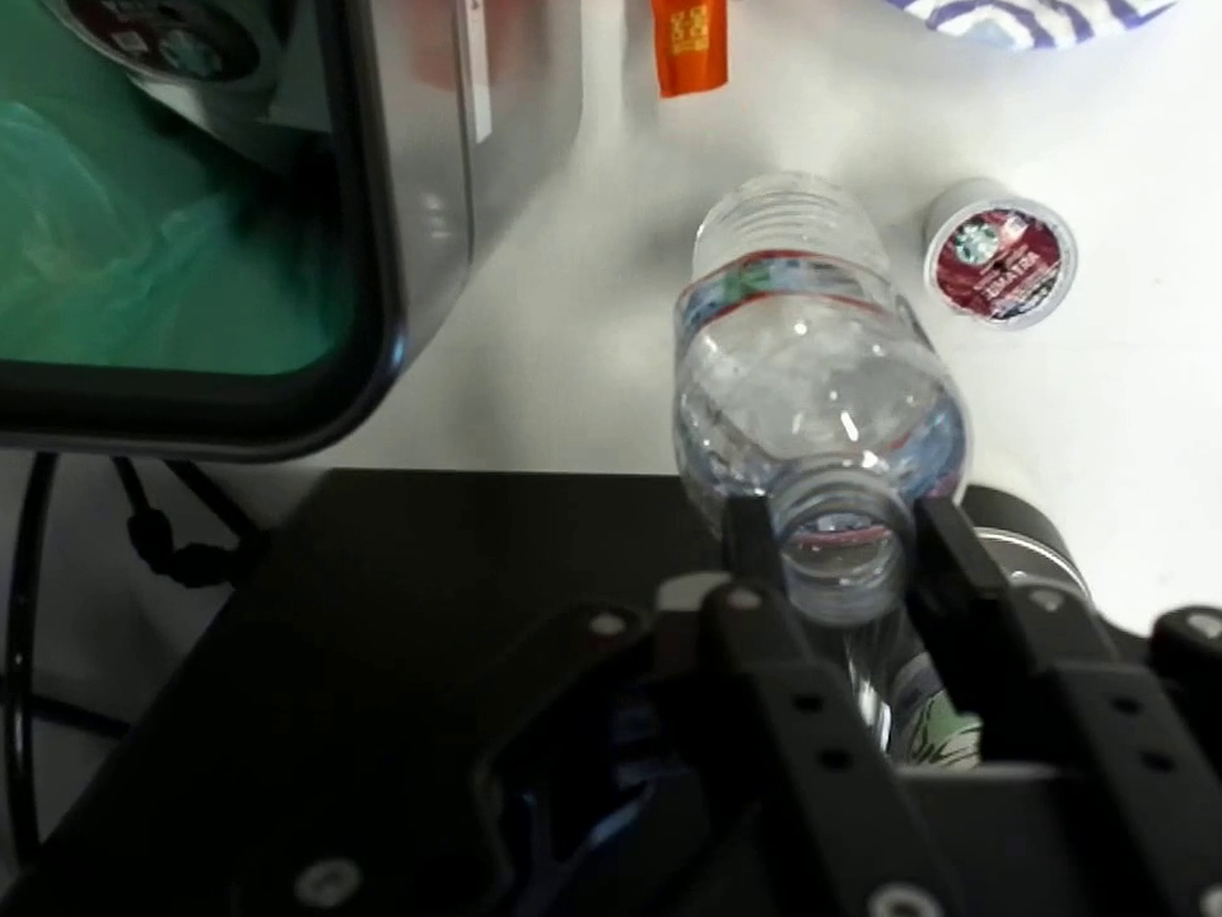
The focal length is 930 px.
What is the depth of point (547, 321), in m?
0.387
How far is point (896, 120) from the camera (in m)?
0.341
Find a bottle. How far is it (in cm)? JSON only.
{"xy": [820, 412], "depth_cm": 18.1}
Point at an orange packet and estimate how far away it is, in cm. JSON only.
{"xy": [695, 59], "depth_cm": 30.8}
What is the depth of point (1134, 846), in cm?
7.5
